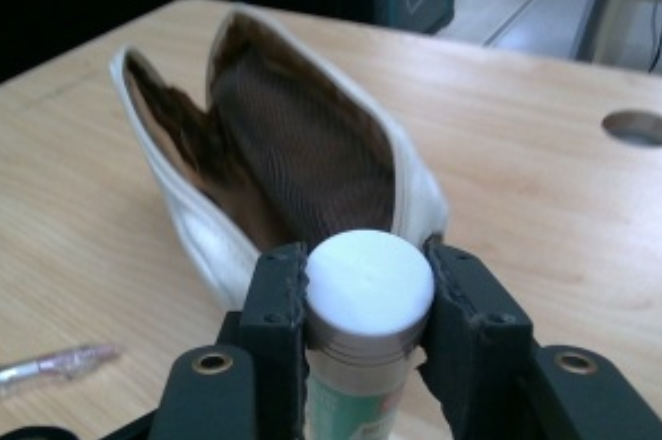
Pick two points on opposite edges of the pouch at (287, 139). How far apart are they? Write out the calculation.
True size ≈ 8.3 cm
Edge pixels: (162, 193), (375, 103)
Size in pixels = sqrt((375 - 162)^2 + (193 - 103)^2) = 231 px
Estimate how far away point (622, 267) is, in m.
0.260
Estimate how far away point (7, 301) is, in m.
0.284
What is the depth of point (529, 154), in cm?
33.6
